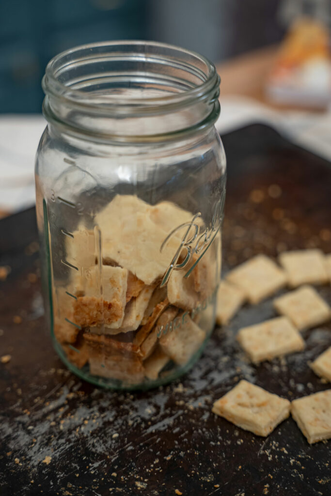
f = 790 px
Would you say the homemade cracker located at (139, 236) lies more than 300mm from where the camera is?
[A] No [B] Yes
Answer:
B
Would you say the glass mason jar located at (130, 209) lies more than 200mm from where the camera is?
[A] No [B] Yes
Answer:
B
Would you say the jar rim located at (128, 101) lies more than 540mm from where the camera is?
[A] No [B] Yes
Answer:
A
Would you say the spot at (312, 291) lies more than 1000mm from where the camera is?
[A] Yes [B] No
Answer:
B
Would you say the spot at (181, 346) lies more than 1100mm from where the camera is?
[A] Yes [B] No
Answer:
B
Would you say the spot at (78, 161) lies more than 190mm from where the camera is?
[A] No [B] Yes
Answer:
B
